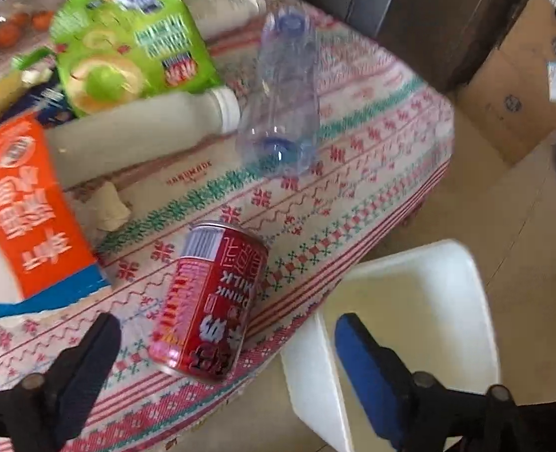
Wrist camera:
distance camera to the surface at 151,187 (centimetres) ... 22
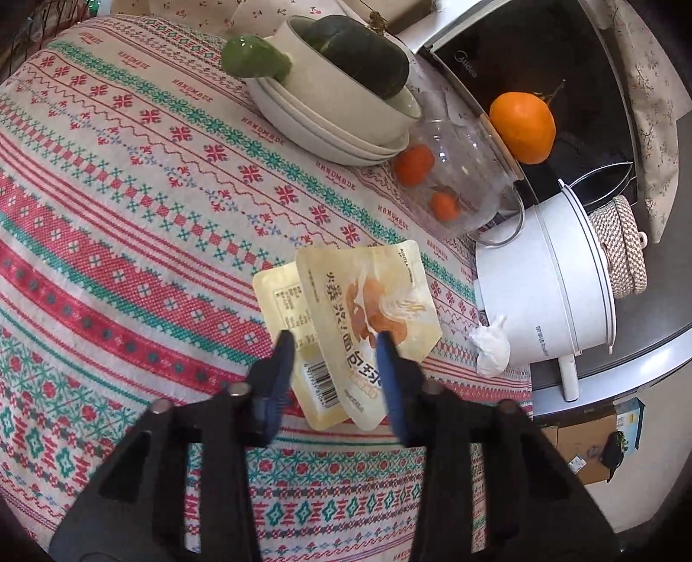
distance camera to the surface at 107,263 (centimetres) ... 9
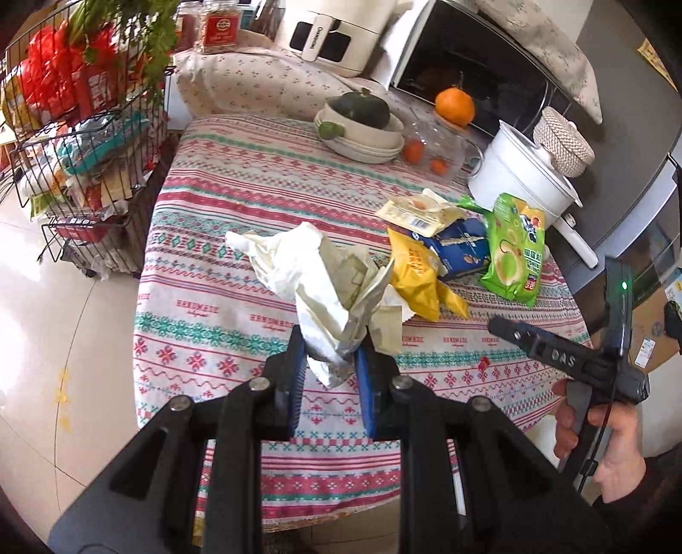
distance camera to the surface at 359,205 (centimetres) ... 36
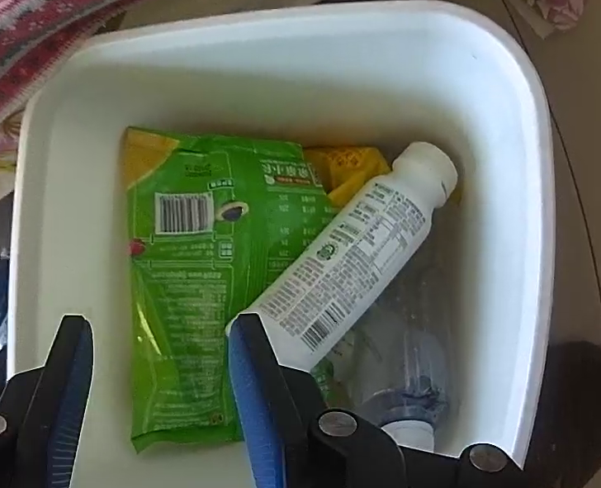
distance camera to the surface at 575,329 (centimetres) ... 39
